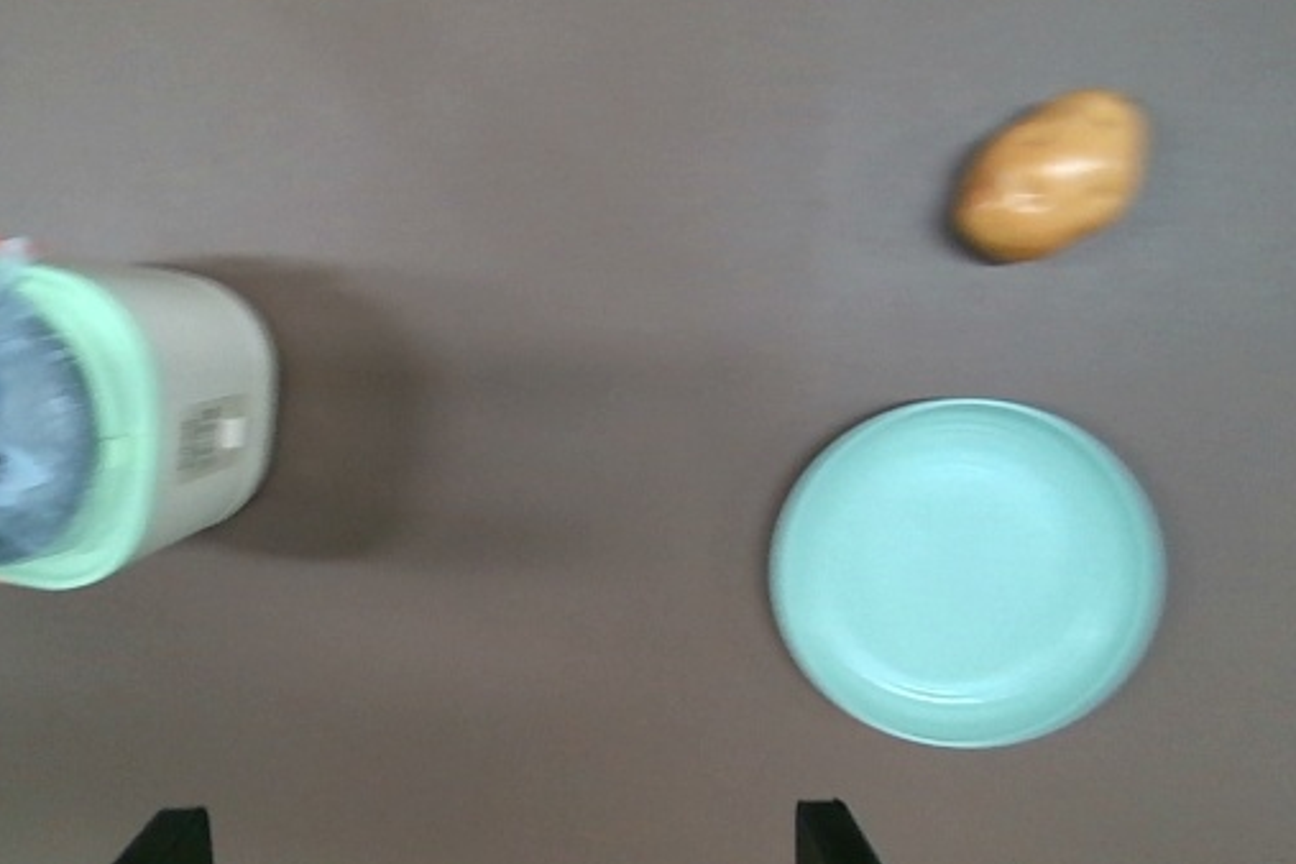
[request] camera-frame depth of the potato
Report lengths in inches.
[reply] 18.7 inches
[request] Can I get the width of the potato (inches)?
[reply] 2.5 inches
